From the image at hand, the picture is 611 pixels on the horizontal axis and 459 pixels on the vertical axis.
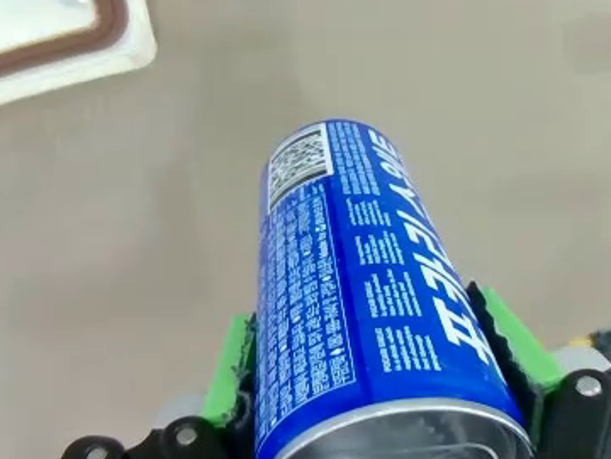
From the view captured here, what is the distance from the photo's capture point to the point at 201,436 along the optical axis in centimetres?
10.3

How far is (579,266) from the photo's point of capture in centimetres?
57.5

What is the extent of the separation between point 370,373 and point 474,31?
0.47 metres

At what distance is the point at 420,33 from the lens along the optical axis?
1.650ft

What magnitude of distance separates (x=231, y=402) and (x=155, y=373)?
43.8cm

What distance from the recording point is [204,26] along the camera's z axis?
18.64 inches

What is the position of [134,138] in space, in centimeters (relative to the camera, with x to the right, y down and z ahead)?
(-13.9, -7.2, 48.4)

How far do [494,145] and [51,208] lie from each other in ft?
1.28

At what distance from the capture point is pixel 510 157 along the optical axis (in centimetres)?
53.9

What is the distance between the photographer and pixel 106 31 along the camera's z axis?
27.5 cm

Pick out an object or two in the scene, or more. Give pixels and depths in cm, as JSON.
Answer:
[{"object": "blue can", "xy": [360, 284], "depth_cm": 12.3}]

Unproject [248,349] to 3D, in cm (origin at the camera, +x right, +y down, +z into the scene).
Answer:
(-1.3, 2.7, 13.6)

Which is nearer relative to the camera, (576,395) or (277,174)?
(576,395)

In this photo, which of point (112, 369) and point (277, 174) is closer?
point (277, 174)

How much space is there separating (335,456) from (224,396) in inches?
1.15

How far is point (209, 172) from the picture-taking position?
0.50 metres

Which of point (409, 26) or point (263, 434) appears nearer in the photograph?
point (263, 434)

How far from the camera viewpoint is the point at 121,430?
0.53m
